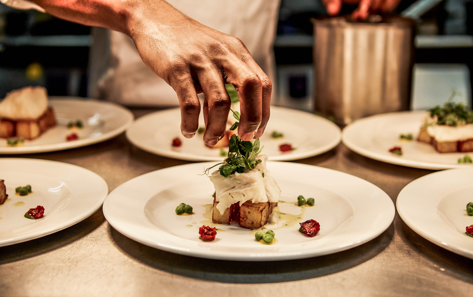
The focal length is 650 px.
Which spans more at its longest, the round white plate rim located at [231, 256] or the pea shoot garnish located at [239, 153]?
round white plate rim
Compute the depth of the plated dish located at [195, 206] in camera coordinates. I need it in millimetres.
702
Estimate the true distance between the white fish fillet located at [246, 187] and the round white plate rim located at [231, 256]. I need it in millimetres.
120
